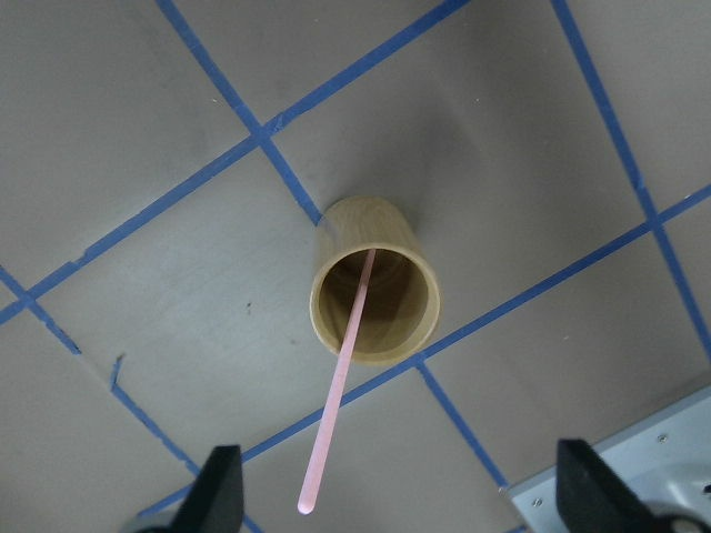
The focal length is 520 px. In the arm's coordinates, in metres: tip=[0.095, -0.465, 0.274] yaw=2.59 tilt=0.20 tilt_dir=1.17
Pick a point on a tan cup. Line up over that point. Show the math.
Tan cup: pixel (401, 313)
Spot straight below the gripper: (361, 232)
Offset right in the picture: about 0.024 m
Offset up in the picture: about -0.039 m
Picture right, in the arm's axes = (cos(yaw), sin(yaw)) = (cos(2.59), sin(2.59)) = (-0.852, 0.524)
Picture up, in the arm's axes = (-sin(yaw), cos(yaw)) = (-0.524, -0.852)
Move = offset right * picture right + offset up * picture up = 0.024 * (-0.852, 0.524) + (-0.039) * (-0.524, -0.852) = (0.000, 0.046) m
New position = tip + move = (0.095, -0.465) + (0.000, 0.046) = (0.095, -0.419) m
Distance to move = sqrt(0.000^2 + 0.046^2) = 0.046 m
Already lined up (within 0.02 m)? 0.046 >= 0.02, so no
